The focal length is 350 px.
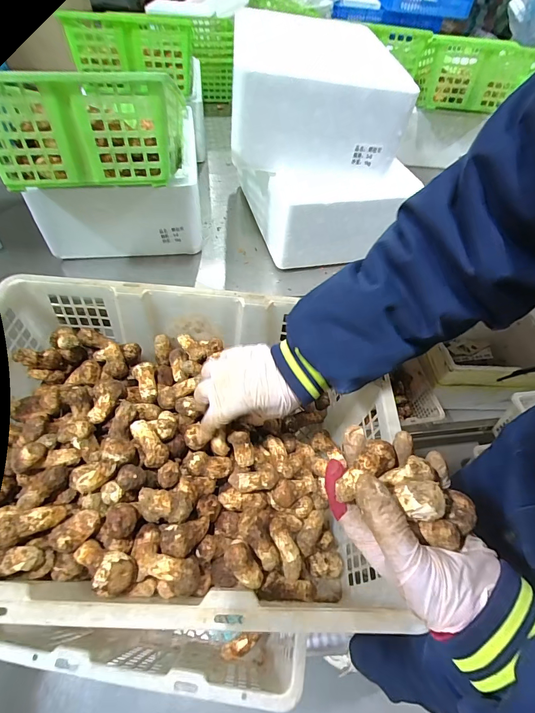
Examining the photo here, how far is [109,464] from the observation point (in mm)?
357

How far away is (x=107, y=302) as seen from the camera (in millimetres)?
470

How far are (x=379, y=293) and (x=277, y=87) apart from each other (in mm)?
284

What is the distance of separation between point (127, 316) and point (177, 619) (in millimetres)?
353

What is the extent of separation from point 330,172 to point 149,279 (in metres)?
0.308

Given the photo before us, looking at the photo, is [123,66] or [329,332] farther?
[123,66]

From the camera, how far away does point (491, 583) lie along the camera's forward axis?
223 mm

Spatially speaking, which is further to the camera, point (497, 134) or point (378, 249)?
point (378, 249)

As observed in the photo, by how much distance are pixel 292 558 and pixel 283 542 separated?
0.018 metres

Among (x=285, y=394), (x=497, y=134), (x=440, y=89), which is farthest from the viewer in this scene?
(x=440, y=89)

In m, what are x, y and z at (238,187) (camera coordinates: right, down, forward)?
(-0.058, -0.339, 0.708)

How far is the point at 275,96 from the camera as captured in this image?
412mm

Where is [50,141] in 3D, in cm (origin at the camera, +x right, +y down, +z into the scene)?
(-23.2, -23.0, 37.7)

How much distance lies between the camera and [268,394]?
0.363m

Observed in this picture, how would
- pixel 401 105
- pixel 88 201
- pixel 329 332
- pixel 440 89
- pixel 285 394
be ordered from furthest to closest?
pixel 440 89
pixel 88 201
pixel 401 105
pixel 285 394
pixel 329 332

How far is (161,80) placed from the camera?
1.167 ft

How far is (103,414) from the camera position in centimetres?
41.4

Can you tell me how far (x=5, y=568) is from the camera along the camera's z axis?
0.308 meters

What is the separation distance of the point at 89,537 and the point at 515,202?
0.457m

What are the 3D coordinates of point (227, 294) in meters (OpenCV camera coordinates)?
(-0.053, -0.082, 0.464)

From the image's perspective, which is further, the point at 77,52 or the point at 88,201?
the point at 77,52

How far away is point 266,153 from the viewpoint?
0.464 m

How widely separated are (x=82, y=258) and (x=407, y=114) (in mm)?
494
